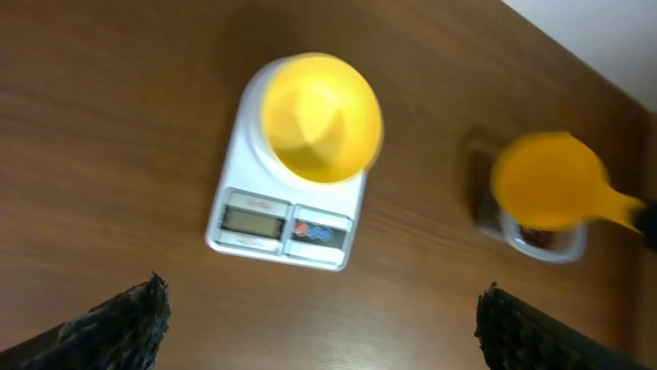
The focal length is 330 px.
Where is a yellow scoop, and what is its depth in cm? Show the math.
Pixel: (552, 191)
Opposite edges: (567, 133), (567, 228)
Size in pixels = 228 - 133 = 95 px
True size: about 6.7 cm
Depth = focal length * true size / size in pixels = 330 * 6.7 / 95 = 23.3 cm
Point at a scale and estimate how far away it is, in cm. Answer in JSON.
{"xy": [283, 217], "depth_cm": 34.9}
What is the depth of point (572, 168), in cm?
23.1
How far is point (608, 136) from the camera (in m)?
0.69
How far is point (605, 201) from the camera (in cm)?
21.5
